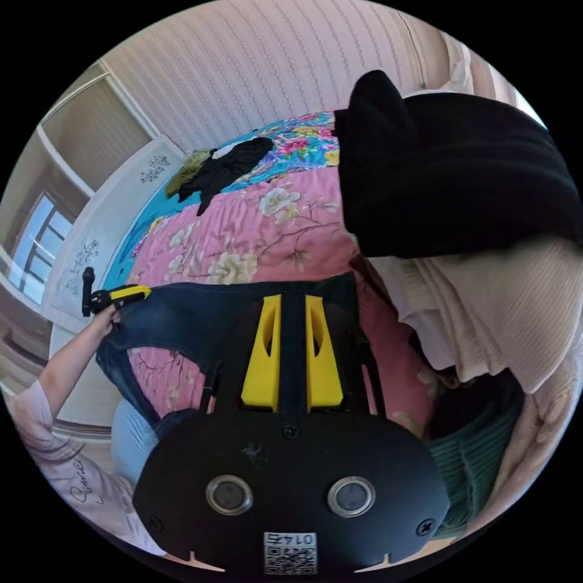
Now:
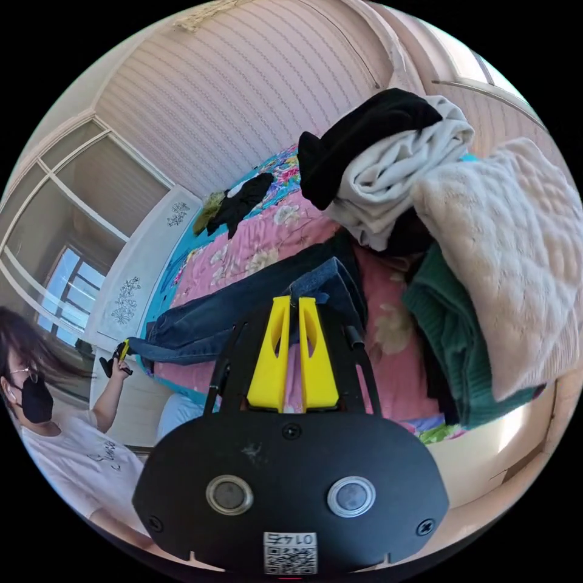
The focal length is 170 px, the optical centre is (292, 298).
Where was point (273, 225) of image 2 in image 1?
[257, 214]
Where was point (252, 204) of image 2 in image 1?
[237, 173]
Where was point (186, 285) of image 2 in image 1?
[140, 266]
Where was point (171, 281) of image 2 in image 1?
[130, 251]
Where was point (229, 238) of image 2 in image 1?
[198, 214]
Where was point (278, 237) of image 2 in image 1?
[261, 237]
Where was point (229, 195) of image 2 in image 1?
[214, 155]
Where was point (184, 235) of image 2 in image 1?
[156, 195]
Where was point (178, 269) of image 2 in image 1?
[140, 237]
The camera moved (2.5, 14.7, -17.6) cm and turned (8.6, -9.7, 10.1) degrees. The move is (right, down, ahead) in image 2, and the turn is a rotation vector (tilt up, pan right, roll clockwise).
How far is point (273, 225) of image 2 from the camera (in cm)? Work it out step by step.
Same point in image 1: (257, 214)
Lens distortion: too large to triangulate
Estimated depth ≈ 66.5 cm
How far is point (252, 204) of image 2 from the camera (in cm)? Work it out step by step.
Same point in image 1: (237, 173)
Lens distortion: too large to triangulate
Estimated depth ≈ 94.4 cm
